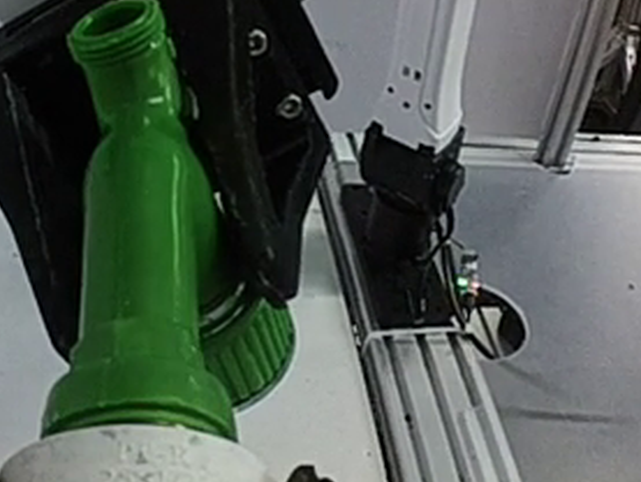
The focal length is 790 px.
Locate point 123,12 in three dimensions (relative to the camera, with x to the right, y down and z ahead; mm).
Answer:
(-41, -48, 157)

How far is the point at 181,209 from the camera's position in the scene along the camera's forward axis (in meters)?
0.133

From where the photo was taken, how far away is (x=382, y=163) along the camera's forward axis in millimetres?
664

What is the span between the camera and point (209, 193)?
0.152m

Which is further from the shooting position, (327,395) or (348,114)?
(348,114)

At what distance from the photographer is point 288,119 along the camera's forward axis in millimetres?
210

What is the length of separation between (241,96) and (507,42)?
2.450 ft

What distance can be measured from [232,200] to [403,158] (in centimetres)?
49.9

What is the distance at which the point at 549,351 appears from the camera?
69.5 centimetres

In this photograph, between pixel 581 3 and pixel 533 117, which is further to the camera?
pixel 533 117

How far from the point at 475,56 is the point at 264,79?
70.7 cm

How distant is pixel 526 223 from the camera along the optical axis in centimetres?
84.5

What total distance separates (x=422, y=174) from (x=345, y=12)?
0.244 m

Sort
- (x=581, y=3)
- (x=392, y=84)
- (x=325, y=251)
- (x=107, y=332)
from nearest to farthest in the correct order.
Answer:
1. (x=107, y=332)
2. (x=392, y=84)
3. (x=325, y=251)
4. (x=581, y=3)

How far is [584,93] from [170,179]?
847mm

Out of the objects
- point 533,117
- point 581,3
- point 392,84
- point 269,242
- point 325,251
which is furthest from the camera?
point 533,117

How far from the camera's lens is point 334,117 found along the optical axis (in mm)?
875

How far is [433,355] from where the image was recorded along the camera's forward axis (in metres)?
0.667

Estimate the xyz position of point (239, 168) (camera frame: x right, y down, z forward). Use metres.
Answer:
(-0.017, -0.015, 0.164)

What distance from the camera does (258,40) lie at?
0.198 metres

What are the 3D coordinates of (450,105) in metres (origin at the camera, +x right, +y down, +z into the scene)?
(0.104, -0.104, 0.615)
